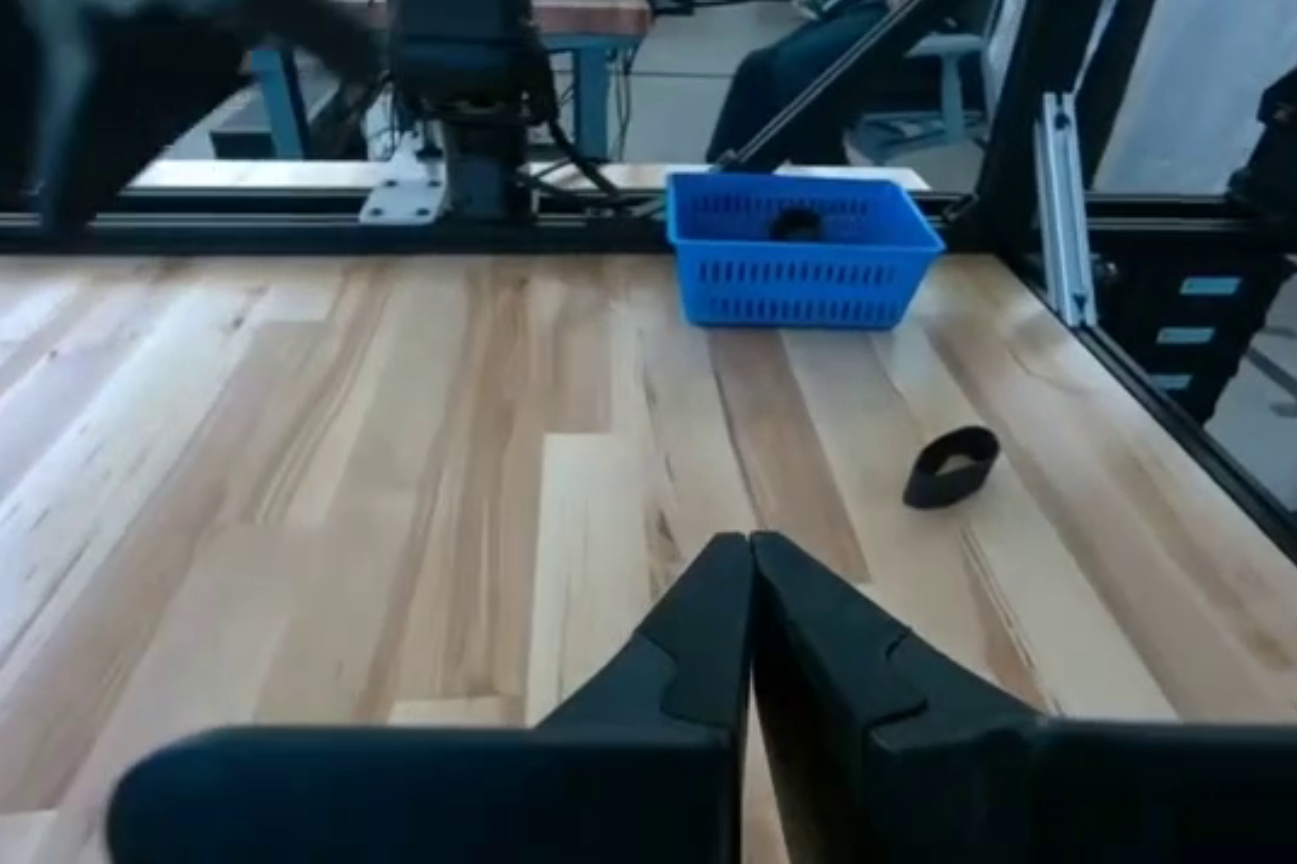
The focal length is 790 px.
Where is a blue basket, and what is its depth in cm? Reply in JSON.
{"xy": [836, 281], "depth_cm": 43.9}
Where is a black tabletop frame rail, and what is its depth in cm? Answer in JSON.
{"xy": [163, 221], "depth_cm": 51.0}
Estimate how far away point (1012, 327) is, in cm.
47.6
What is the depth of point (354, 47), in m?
0.21
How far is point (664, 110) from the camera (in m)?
3.37
